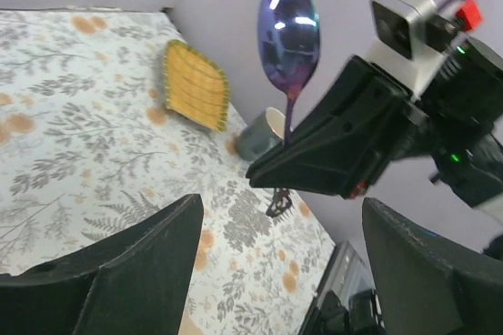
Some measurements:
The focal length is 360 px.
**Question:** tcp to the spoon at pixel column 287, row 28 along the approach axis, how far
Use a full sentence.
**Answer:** The gripper's remaining advance to be level with the spoon at pixel column 287, row 28 is 10.4 centimeters.

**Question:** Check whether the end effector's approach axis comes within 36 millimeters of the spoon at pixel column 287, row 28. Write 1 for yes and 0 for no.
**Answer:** 1

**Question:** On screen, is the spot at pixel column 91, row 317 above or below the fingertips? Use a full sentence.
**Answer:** The spot at pixel column 91, row 317 appears below the fingertips in the picture.

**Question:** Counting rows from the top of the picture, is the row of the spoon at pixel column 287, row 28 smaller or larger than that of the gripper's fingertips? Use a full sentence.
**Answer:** The row number is smaller for the spoon at pixel column 287, row 28.

